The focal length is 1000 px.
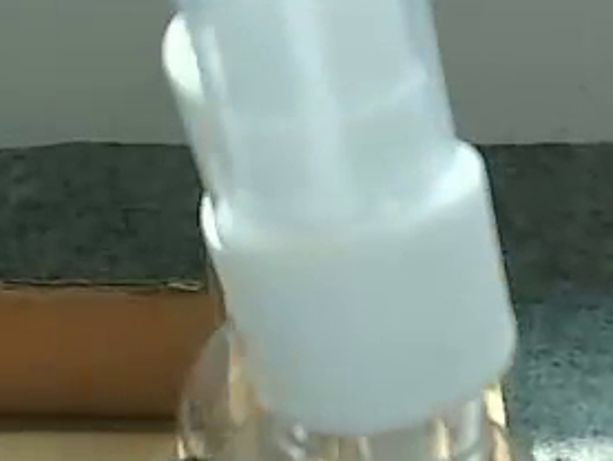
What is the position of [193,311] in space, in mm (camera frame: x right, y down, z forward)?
(-27, 19, 238)

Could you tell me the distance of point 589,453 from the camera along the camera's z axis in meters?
0.241

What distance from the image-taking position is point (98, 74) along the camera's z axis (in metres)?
0.349

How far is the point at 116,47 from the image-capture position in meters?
0.343

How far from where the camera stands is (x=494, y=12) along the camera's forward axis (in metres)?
0.331

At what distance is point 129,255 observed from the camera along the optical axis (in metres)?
0.314

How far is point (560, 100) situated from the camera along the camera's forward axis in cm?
35.0

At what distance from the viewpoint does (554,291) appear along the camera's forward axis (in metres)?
0.292

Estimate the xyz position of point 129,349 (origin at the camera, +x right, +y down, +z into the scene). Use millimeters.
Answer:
(-43, 29, 244)

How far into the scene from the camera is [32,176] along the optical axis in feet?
1.158

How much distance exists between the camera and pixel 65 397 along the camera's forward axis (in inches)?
9.95

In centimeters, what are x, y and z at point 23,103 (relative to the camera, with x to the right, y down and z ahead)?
(-9.9, -4.4, 35.7)
